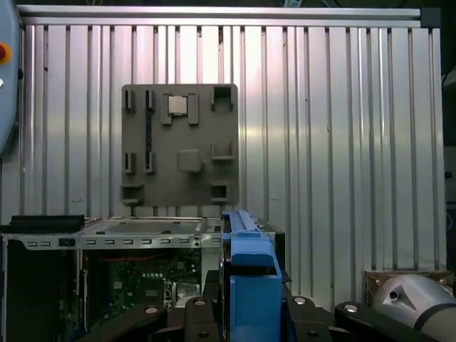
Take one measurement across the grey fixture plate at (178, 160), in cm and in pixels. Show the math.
Actual size ≈ 21.7 cm
Edge pixels: (179, 85), (179, 205)
Size in pixels = 205 − 85 = 120 px
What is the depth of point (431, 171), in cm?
52.9
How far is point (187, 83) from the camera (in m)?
0.52
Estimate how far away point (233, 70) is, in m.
0.52
